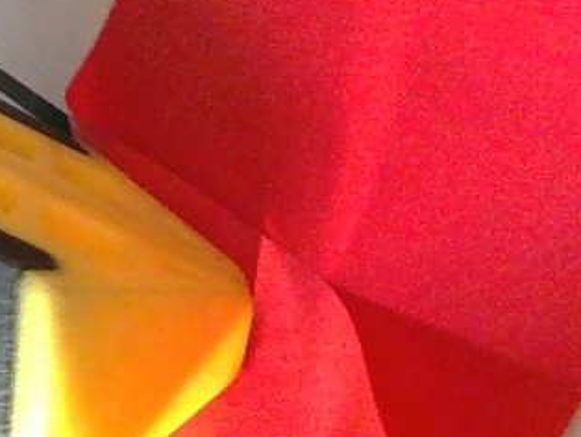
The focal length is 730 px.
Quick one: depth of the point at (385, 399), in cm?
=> Roughly 9.8 centimetres.
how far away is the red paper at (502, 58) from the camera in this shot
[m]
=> Somewhere near 0.092 metres.
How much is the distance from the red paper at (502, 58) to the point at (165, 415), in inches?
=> 2.5 inches
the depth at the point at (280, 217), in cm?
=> I'd estimate 10.9 centimetres.
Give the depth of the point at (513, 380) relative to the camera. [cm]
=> 8.9 centimetres.
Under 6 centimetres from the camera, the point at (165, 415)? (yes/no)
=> No.
